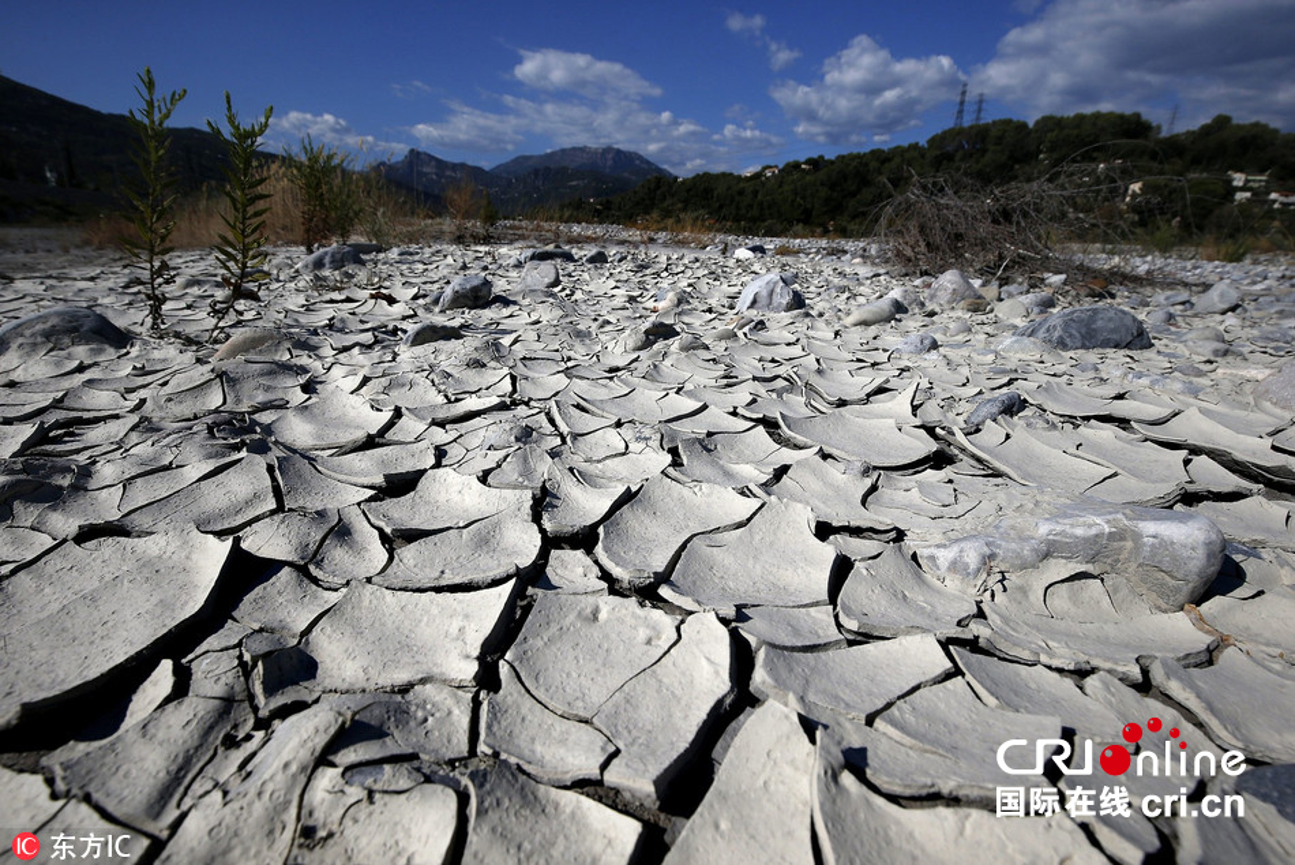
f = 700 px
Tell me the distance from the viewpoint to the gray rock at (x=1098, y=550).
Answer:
60.1 cm.
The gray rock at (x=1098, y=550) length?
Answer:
26.0 cm.
